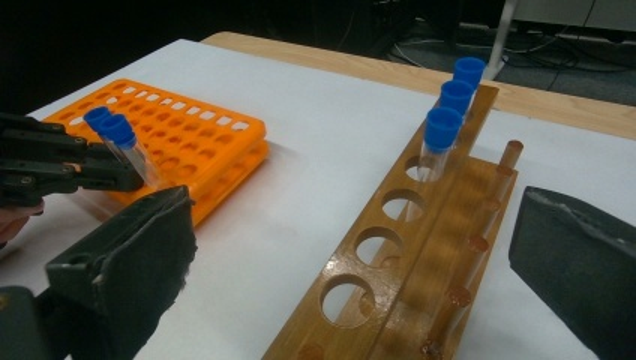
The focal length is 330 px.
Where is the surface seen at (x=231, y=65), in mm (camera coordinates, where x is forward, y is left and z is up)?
(514, 136, 181)

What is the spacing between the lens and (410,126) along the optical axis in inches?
13.89

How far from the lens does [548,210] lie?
7.2 centimetres

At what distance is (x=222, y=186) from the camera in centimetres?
29.0

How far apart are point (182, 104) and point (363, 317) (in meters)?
0.319

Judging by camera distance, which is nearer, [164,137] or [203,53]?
[164,137]

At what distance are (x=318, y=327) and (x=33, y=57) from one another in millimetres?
1138

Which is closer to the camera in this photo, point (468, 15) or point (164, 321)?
point (164, 321)

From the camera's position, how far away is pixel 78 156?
246 mm

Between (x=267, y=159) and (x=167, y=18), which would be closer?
(x=267, y=159)

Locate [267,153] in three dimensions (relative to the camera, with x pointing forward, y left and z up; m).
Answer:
(0.327, 0.050, 0.026)

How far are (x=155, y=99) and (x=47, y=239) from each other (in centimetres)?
17.2

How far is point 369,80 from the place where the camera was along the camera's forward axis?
47.4 centimetres

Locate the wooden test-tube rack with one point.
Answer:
(390,248)

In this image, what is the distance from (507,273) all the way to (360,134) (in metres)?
0.192

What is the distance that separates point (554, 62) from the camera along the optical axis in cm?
157.1

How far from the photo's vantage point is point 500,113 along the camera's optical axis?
35.2 cm

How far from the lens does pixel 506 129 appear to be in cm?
33.1
